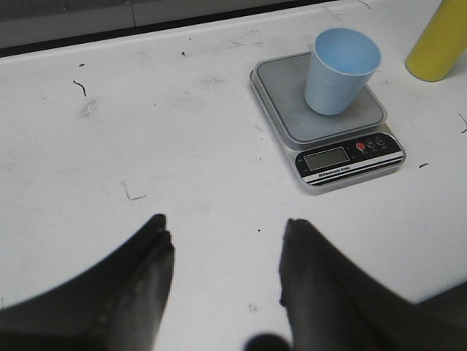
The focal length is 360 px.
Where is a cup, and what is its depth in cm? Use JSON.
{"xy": [346, 58], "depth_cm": 43.6}
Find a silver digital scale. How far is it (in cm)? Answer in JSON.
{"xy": [349, 148], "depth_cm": 44.8}
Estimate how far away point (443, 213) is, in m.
0.433
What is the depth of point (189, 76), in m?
0.523
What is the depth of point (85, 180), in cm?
42.0
